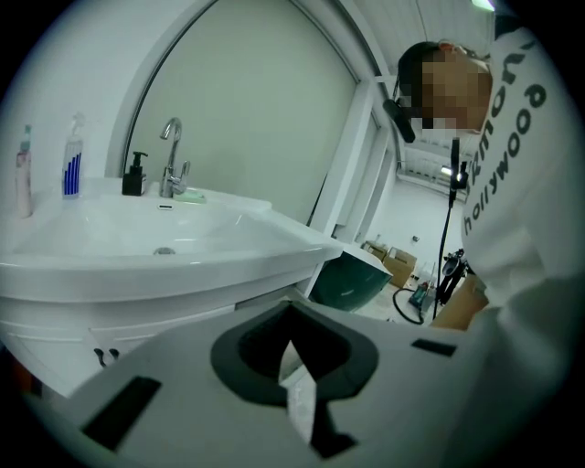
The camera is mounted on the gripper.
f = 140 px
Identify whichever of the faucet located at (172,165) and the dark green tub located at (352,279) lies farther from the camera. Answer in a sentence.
In this photo, of the faucet located at (172,165) and the dark green tub located at (352,279), the more distant one is the dark green tub.
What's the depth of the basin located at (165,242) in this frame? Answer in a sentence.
The basin located at (165,242) appears at a camera distance of 0.36 meters.
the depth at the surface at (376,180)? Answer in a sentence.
Measured from the camera, the surface at (376,180) is 1.90 meters away.
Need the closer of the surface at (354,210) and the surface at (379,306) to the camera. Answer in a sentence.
Of the surface at (354,210) and the surface at (379,306), nearest the camera position is the surface at (379,306).
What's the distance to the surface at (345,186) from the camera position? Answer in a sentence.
The surface at (345,186) is at a depth of 1.39 meters.
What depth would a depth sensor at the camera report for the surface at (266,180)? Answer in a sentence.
The camera sees the surface at (266,180) at a depth of 0.95 meters.
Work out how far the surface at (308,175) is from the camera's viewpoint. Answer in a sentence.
From the look of it, the surface at (308,175) is 1.22 meters from the camera.
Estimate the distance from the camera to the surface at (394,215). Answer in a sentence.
The surface at (394,215) has a depth from the camera of 3.11 meters.
